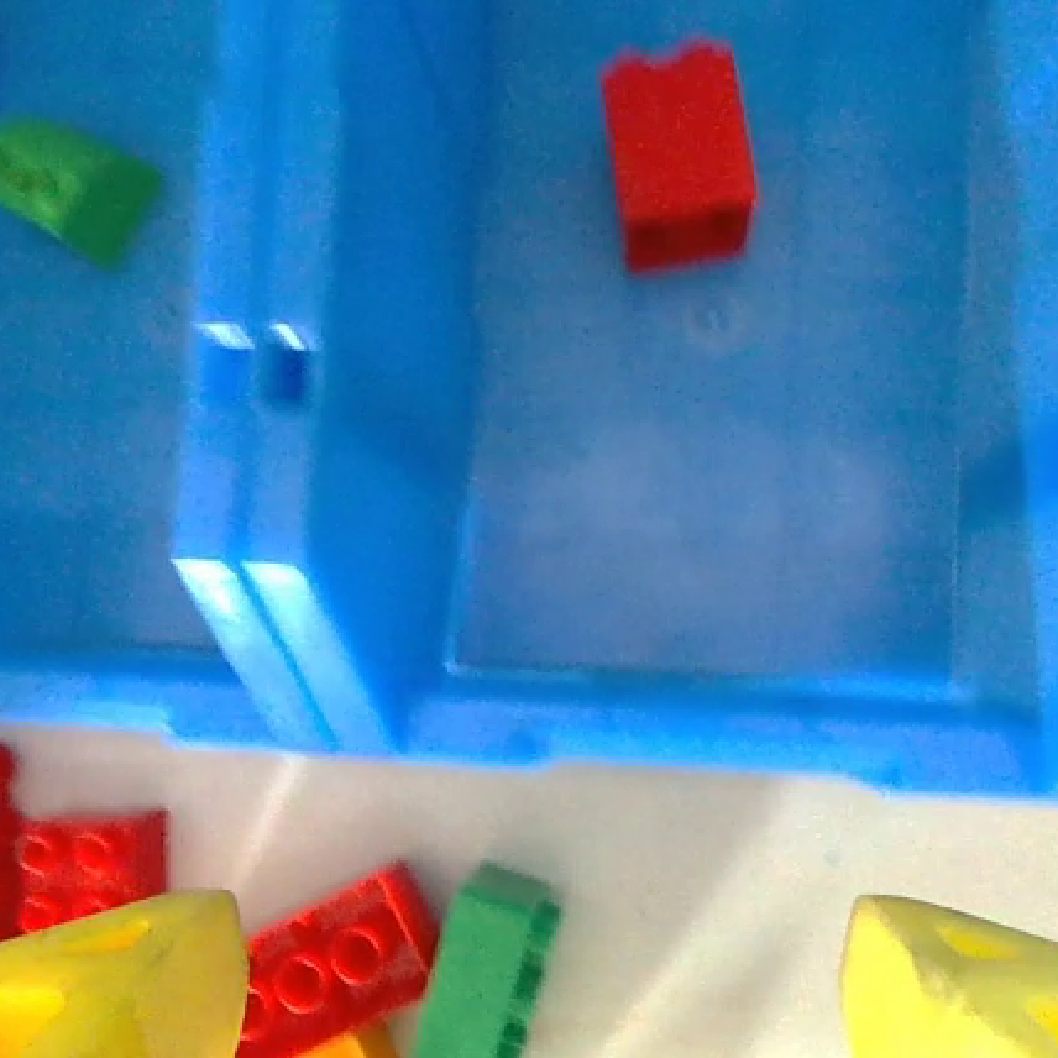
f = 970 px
Input: Quick one: depth of the red lego, in inches?
Output: 9.0in.
Input: Looking at the picture, what's the actual width of the red lego, in inches?
Output: 1.3in.
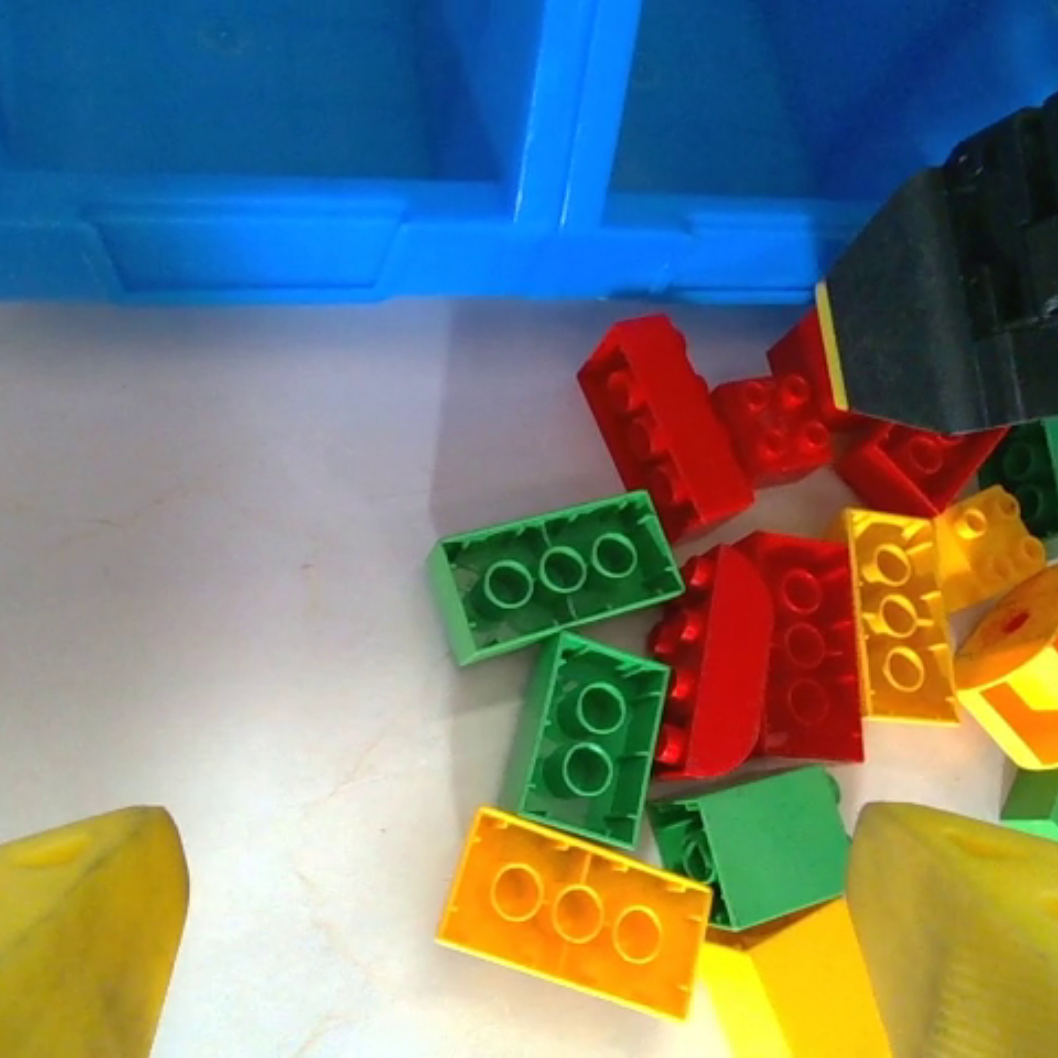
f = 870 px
Input: Quick one: depth of the orange brick at x=571, y=909, in inches?
Output: 8.1in.
Input: Looking at the picture, what's the actual width of the orange brick at x=571, y=909, in inches?
Output: 1.2in.
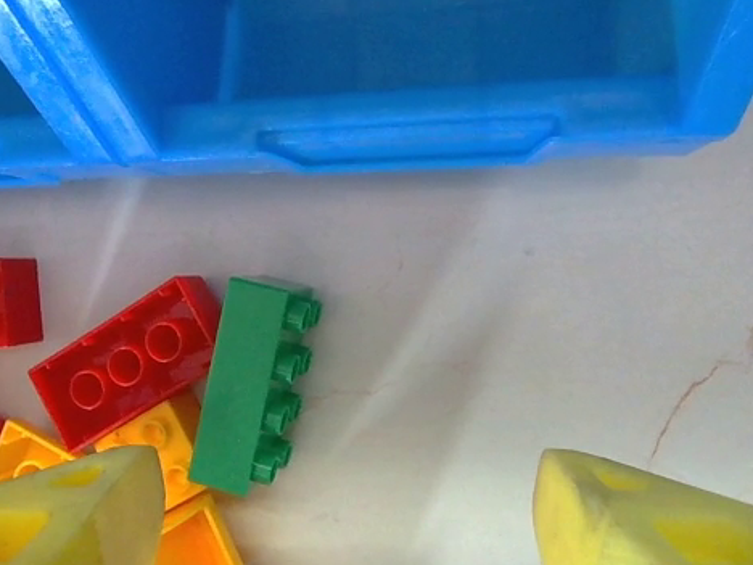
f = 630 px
Input: Quick one: depth of the long green brick at x=256, y=380, in inches?
Output: 7.3in.
